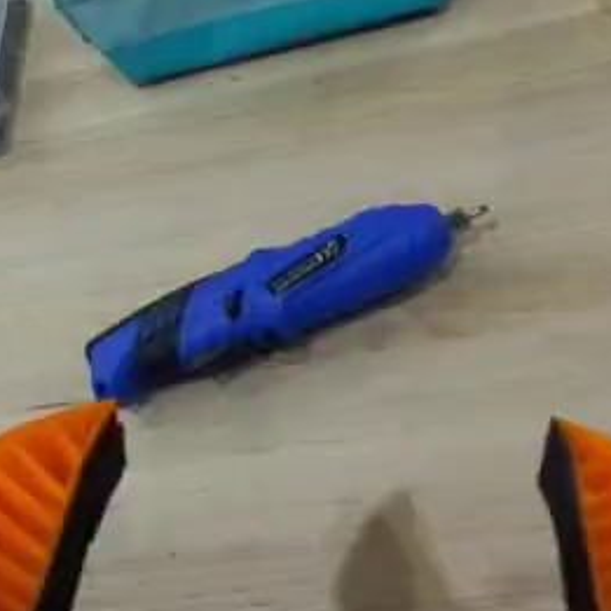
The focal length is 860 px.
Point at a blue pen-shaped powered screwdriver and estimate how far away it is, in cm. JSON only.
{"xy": [300, 284], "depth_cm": 43.3}
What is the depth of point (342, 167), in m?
0.50
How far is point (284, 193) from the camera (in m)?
0.50
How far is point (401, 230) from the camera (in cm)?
43.1
